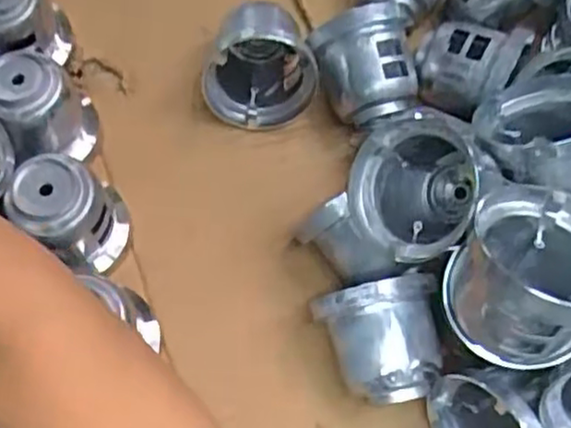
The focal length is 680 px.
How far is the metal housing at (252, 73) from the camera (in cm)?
56.3
